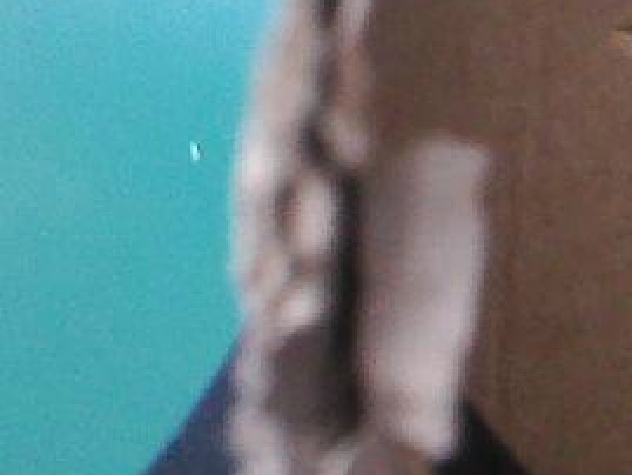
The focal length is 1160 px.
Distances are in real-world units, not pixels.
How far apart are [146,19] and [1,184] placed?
9.8cm

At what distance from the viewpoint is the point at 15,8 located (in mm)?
413

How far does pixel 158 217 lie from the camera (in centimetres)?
38.0

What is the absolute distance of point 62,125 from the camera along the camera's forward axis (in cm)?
40.5

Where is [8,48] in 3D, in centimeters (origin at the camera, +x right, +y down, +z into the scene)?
(-11.2, -6.9, 41.9)

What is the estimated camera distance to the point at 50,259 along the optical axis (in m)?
0.417

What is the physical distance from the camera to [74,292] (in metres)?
0.411

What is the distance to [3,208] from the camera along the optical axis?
43.0 cm

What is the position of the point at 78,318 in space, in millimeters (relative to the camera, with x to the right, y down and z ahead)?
(-82, 27, 412)

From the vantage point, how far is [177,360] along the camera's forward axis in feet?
1.257

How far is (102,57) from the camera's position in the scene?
38.7 cm

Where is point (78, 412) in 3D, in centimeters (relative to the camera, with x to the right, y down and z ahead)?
(-8.2, 5.9, 41.7)

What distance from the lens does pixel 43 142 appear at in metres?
0.412
